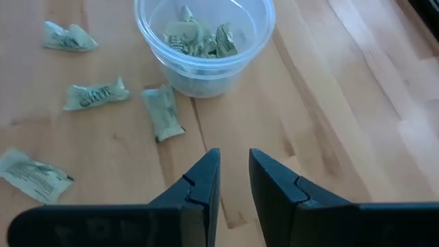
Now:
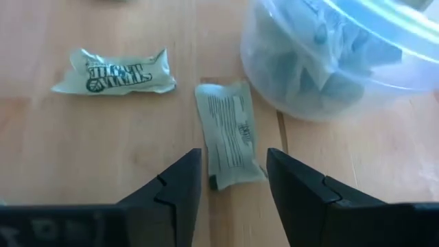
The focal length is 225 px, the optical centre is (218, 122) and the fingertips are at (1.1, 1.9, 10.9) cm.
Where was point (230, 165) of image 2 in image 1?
[164, 128]
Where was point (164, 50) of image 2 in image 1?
[119, 76]
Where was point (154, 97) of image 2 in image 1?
[119, 103]
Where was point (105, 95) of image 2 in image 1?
[91, 107]
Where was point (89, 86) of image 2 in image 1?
[81, 103]
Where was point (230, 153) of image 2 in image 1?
[163, 122]
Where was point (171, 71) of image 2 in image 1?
[125, 87]
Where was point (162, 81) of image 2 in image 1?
[121, 93]
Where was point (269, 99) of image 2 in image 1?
[183, 91]
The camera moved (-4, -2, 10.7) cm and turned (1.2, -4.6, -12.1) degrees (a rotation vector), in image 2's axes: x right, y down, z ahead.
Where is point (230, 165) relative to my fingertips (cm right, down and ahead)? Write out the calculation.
In image 1: (164, 128)
Lens distortion: small
Without the rotation = (164, 128) rotated by (-1.2, 4.6, 12.1) degrees = (182, 123)
Shift in x = 182 - 230 = -48 px
Pixels from centre = 182 - 218 = -36 px
Depth = (focal length * move right - pixels from centre * move ahead) / shift = (225 * (-4) - (-36) * 10.7) / (-48) = (-900 - (-385.2)) / (-48) = -514.8 / (-48) = 10.7 cm
Right of the camera = (x - centre x) * depth / focal length = (230 - 218) * 10.7 / 225 = 0.6 cm
Down from the camera = (y - centre y) * depth / focal length = (165 - 122) * 10.7 / 225 = 2.0 cm
From the fingertips = (right, down, depth) - fingertips = (0.6, 2.0, 10.7) - (1.1, 1.9, 10.9) = (-0.5, 0.1, -0.2) cm
If I closed now, would that point be between the fingertips? yes
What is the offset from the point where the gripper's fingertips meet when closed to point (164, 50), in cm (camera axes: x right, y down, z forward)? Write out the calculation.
In image 1: (119, 76)
Lens distortion: small, but the point shifts too little to triangulate reliably
Depth ~ 12.4 cm
Right of the camera = (x - centre x) * depth / focal length = (164 - 218) * 12.4 / 225 = -3.0 cm
Down from the camera = (y - centre y) * depth / focal length = (50 - 122) * 12.4 / 225 = -4.0 cm
From the fingertips = (right, down, depth) - fingertips = (-3.0, -4.0, 12.4) - (1.1, 1.9, 10.9) = (-4.1, -5.9, 1.5) cm
If I closed now, would that point be between the fingertips? no
